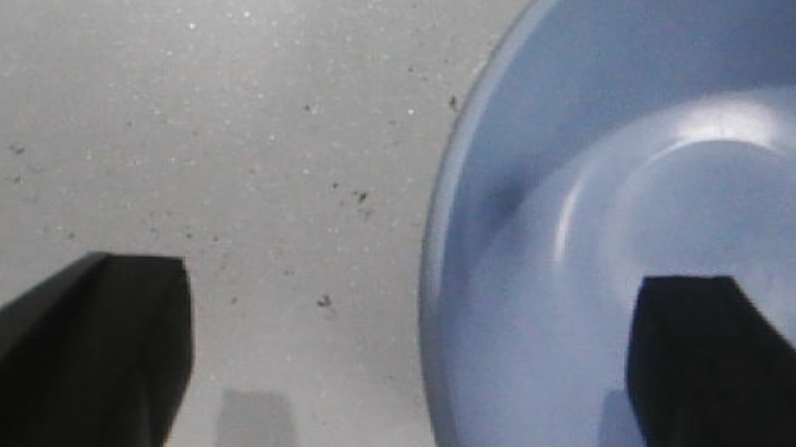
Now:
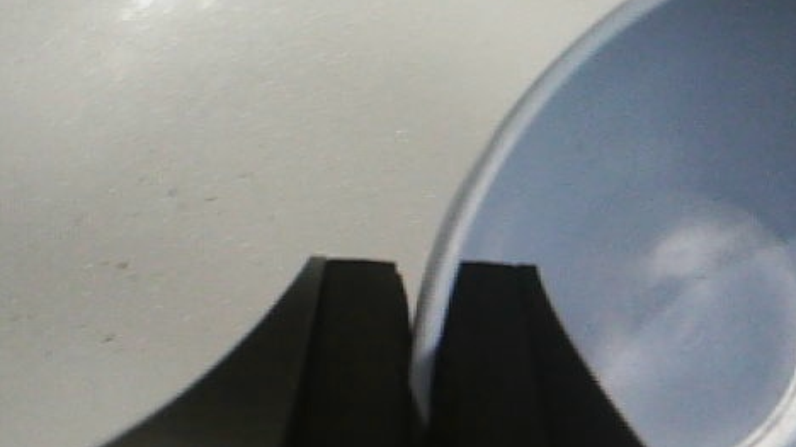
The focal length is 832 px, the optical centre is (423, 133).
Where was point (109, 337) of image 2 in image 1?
[322, 299]
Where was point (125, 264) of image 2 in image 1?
[365, 196]
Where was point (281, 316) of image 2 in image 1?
on the gripper
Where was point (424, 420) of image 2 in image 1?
on the gripper
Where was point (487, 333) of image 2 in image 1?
on the gripper
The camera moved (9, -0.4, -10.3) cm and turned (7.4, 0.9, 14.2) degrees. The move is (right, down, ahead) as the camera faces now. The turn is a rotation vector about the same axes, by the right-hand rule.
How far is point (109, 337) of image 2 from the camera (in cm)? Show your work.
Match in image 1: (322, 299)
Lens distortion: small
With the camera's turn undone = (322, 299) rotated by (-7.4, -0.9, -14.2) degrees = (364, 436)
Shift in x = 364 − 109 = 255 px
Pixels from centre = 364 − 423 = -59 px
Depth = (focal length × move right − pixels from centre × move ahead) / shift = (832 × 9 − (-59) × (-10.3)) / 255 = (7488 − 607.7) / 255 = 6880.3 / 255 = 27.0 cm
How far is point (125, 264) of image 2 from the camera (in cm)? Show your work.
Match in image 1: (365, 196)
Lens distortion: small
With the camera's turn undone = (365, 196) rotated by (-7.4, -0.9, -14.2) degrees = (382, 319)
Shift in x = 382 − 125 = 257 px
Pixels from centre = 382 − 423 = -41 px
Depth = (focal length × move right − pixels from centre × move ahead) / shift = (832 × 9 − (-41) × (-10.3)) / 257 = (7488 − 422.3) / 257 = 7065.7 / 257 = 27.5 cm
